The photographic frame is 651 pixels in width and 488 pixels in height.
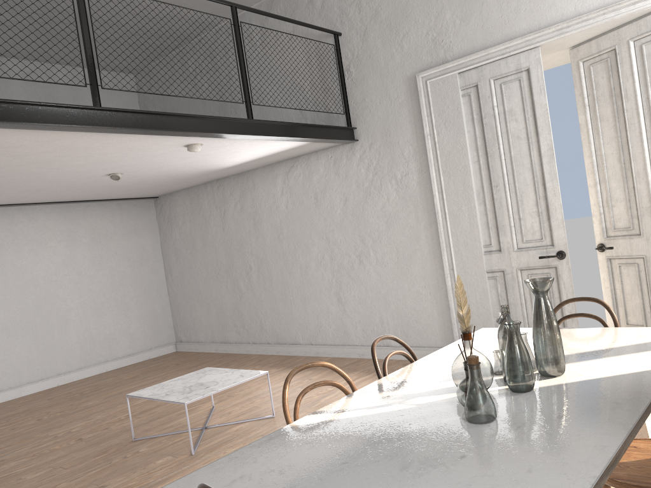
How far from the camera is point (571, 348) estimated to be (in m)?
2.59

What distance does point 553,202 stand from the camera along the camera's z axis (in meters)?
4.98

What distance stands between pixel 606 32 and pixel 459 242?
2222 millimetres

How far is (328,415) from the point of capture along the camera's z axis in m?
2.14

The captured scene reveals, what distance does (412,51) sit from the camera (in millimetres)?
5701

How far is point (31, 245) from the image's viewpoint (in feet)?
24.7

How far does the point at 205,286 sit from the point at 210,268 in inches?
12.8

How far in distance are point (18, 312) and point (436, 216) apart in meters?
5.49

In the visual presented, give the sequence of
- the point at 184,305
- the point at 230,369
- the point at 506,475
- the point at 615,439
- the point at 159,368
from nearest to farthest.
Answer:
the point at 506,475
the point at 615,439
the point at 230,369
the point at 159,368
the point at 184,305

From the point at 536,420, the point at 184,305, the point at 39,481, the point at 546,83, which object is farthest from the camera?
the point at 546,83

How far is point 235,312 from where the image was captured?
313 inches

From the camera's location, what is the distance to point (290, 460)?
1749mm

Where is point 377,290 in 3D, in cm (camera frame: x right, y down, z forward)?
(58, 52, 631)

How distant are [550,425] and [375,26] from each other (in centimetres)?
511

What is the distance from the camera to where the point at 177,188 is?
8.13 metres

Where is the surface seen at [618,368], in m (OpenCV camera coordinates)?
(1.13, 0.48, 2.18)

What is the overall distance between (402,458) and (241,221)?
6.25 m

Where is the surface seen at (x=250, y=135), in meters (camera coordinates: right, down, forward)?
(-0.67, -0.97, 5.04)

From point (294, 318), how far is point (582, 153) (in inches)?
1631

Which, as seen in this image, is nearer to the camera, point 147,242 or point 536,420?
point 536,420

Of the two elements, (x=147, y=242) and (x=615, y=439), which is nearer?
(x=615, y=439)

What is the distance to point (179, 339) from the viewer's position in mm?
8947

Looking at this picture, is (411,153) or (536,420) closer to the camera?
(536,420)
